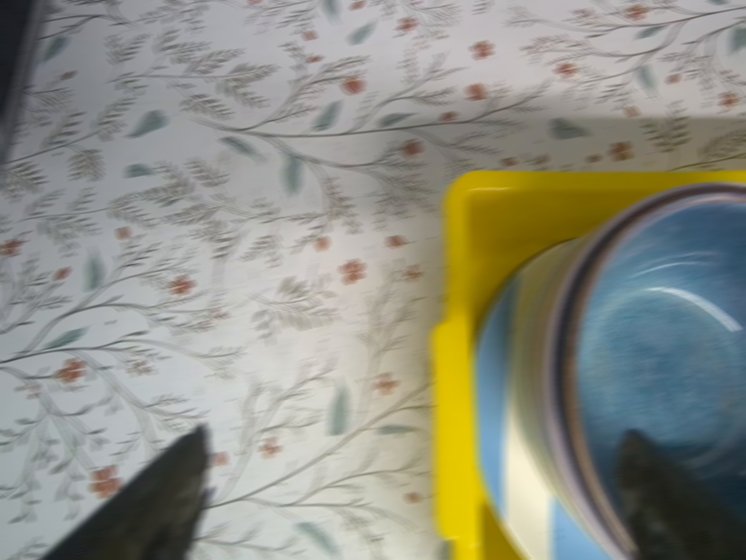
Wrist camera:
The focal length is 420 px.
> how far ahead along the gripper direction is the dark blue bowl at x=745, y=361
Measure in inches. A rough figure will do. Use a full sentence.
Counting only the direction the gripper points, the dark blue bowl at x=745, y=361 is ahead of the jaw tips by 4 in.
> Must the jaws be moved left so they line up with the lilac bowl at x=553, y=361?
nope
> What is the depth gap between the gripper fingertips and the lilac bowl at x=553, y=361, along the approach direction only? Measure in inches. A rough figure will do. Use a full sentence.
Along where the gripper points, the separation between its tips and the lilac bowl at x=553, y=361 is 2 in.
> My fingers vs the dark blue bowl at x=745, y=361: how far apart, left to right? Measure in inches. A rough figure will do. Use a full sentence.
For the fingers to line up with the dark blue bowl at x=745, y=361, the hand should shift 7 in right.
